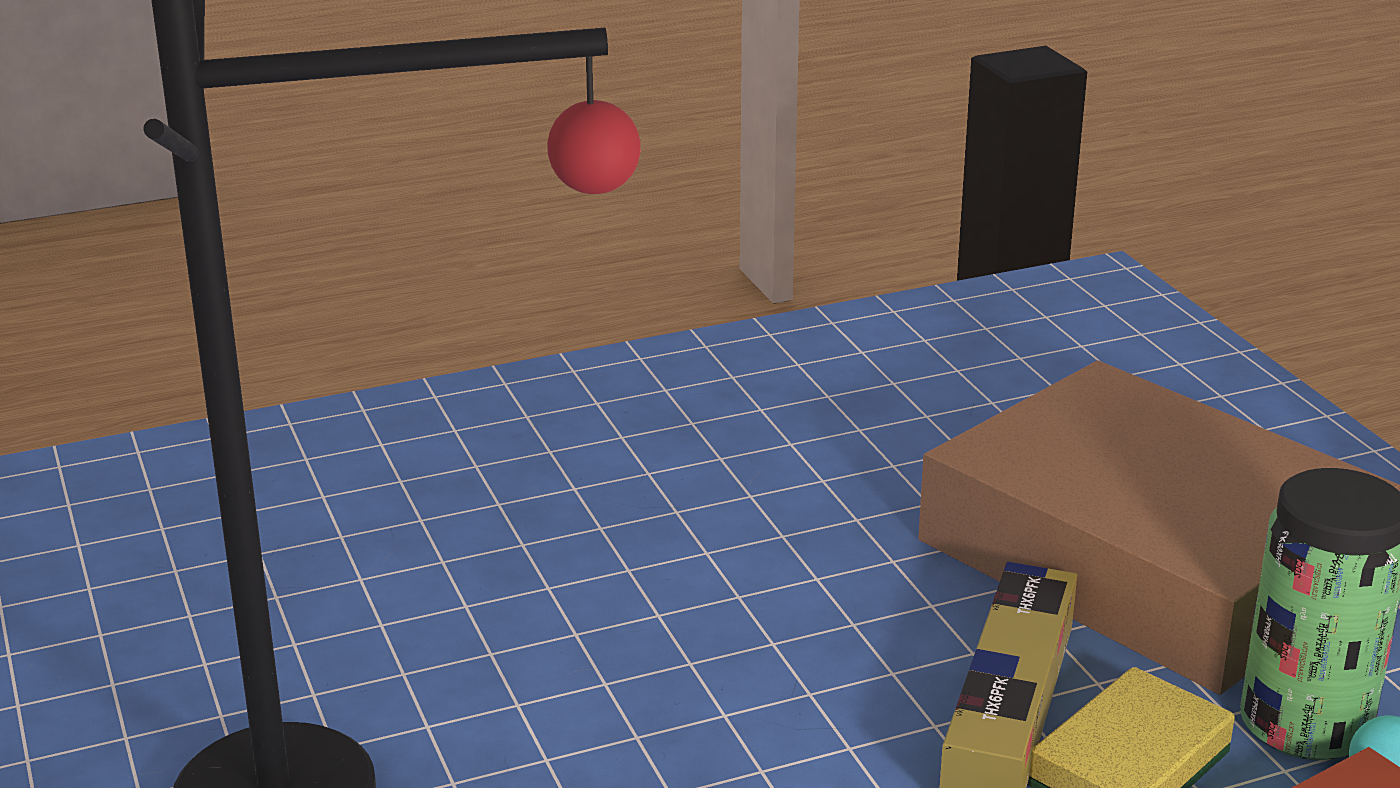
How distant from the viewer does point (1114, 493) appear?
1239mm

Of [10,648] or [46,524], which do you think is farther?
[46,524]

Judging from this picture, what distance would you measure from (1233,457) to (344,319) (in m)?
2.292

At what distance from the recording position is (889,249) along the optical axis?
11.834 ft

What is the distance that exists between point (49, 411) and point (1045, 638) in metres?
2.282

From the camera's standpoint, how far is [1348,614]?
1066 mm

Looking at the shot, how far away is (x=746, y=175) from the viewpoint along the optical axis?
341.9 cm

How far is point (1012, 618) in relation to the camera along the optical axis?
3.832 ft

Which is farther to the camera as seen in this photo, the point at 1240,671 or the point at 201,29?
the point at 1240,671

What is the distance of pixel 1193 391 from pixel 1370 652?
0.427 metres

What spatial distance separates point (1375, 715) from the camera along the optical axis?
3.665ft

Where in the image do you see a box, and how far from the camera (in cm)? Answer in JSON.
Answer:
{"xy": [1010, 680], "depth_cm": 111.7}

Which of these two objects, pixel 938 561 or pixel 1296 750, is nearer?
pixel 1296 750

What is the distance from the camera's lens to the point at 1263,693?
111.5 cm

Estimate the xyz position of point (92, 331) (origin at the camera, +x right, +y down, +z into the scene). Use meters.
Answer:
(-0.987, -0.102, 3.335)

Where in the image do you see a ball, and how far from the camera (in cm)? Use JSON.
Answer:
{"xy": [594, 147], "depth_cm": 91.9}

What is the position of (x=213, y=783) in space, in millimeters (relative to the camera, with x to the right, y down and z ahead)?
(-257, 206, 1083)

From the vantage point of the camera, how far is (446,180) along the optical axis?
12.736ft

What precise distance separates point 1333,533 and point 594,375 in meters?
0.616
